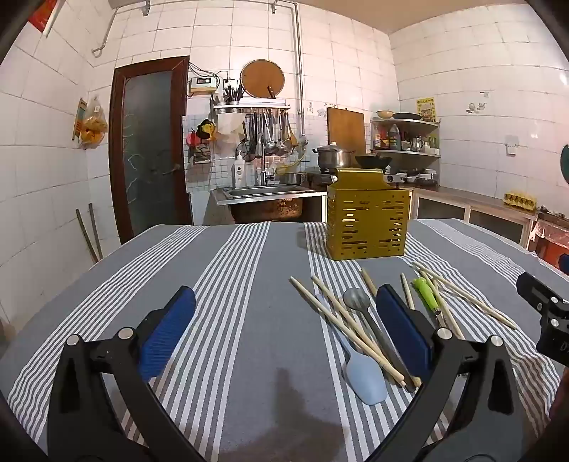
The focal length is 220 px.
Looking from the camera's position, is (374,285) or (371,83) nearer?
(374,285)

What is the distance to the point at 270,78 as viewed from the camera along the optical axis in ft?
4.966

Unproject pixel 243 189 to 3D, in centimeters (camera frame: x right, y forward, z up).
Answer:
(-27.9, 147.4, 25.0)

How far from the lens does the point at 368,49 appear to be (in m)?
1.757

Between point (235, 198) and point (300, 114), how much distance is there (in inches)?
41.67

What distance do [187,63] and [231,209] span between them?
1270 mm

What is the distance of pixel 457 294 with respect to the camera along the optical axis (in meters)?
0.241

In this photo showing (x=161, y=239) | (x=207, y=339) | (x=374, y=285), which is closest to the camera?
(x=207, y=339)

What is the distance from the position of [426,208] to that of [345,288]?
165.2cm

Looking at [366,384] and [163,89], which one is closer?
[366,384]

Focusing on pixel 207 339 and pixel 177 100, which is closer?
pixel 207 339

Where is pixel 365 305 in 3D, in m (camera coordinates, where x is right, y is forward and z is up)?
(0.102, 0.250, -0.099)

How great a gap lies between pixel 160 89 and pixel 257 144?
0.936 m

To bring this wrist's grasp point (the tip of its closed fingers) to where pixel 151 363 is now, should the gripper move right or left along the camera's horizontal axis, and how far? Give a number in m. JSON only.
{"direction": "left", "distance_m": 0.050}

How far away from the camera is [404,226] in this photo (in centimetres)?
38.4

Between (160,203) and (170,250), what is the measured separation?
1306 mm

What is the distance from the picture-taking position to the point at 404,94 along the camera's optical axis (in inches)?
77.46

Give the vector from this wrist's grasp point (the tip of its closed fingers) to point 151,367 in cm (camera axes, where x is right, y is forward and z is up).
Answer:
(-5.0, -7.2, -1.8)

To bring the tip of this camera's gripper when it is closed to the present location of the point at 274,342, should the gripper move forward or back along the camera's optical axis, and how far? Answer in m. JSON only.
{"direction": "forward", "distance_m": 0.077}

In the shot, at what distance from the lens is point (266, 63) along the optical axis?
1462 mm

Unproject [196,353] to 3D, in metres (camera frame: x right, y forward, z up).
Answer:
(-0.090, 0.184, -0.130)

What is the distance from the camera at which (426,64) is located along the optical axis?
4.987ft

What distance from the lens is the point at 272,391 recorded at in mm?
147

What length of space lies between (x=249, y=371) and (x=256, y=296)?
0.130 m

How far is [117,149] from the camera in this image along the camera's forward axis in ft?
4.124

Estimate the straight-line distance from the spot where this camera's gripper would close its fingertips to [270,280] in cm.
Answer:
20.9

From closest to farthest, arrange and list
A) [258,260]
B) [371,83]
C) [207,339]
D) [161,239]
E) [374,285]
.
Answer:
1. [207,339]
2. [374,285]
3. [258,260]
4. [161,239]
5. [371,83]
